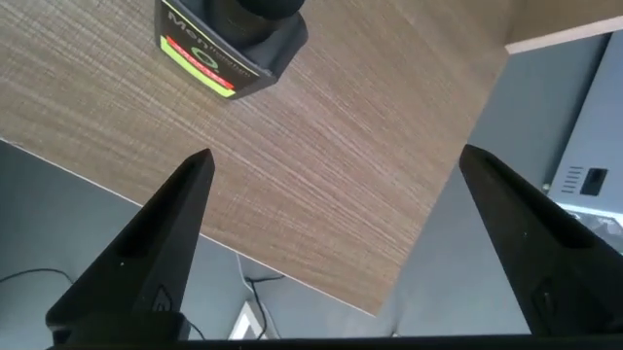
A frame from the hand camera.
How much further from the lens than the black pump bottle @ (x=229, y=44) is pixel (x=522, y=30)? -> 194 mm
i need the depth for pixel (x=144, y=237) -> 82 mm
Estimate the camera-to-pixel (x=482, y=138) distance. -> 1393 mm
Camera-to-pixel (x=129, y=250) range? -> 78 mm
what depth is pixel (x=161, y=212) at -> 89 mm
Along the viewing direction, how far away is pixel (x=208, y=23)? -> 144 mm
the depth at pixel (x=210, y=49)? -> 162 mm
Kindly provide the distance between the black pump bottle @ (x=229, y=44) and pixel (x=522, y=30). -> 347 mm
